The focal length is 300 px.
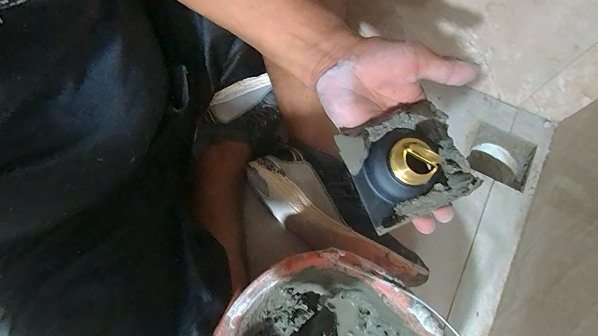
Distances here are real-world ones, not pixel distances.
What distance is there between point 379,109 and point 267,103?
0.24 metres

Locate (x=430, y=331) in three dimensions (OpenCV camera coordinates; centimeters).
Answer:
(12.8, 15.9, 29.2)

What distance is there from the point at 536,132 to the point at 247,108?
1.690ft

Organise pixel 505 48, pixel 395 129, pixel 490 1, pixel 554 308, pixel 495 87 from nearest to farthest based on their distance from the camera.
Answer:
pixel 395 129 → pixel 554 308 → pixel 490 1 → pixel 505 48 → pixel 495 87

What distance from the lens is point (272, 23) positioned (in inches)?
11.30

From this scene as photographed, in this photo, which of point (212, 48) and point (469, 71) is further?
point (212, 48)

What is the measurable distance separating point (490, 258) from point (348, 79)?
0.38 metres

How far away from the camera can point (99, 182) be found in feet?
0.96

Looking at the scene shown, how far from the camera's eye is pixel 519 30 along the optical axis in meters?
0.45

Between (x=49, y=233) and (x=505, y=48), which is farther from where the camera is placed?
(x=505, y=48)

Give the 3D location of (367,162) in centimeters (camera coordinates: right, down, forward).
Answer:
(6.1, -0.5, 26.8)

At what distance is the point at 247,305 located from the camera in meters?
0.30

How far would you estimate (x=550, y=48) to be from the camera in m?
0.45

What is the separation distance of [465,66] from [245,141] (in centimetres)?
31.2

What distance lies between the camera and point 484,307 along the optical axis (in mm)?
437

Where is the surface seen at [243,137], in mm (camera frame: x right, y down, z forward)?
(-87, -49, 472)

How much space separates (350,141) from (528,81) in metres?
0.44

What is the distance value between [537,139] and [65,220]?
0.70 metres

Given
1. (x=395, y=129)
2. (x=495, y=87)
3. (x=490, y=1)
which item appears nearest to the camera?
(x=395, y=129)

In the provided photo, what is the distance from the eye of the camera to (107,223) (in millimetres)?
309

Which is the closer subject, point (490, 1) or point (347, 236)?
point (347, 236)

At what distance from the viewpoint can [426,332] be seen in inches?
11.65

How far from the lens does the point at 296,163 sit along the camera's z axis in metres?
0.44
